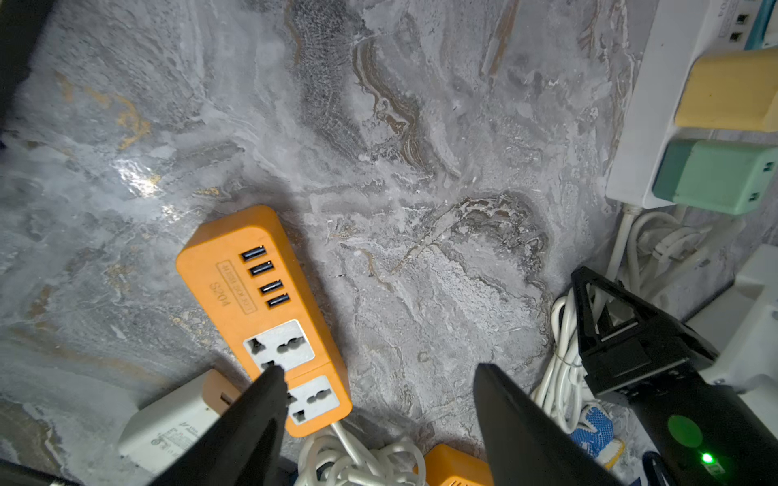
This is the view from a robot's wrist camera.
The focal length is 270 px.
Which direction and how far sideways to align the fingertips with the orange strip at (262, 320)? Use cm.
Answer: left: 7.1 cm
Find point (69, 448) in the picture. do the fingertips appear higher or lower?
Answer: higher
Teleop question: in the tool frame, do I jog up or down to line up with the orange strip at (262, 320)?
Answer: down
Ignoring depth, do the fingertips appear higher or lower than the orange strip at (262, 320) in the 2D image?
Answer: lower
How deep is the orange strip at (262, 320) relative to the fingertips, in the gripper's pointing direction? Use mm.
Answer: 59 mm
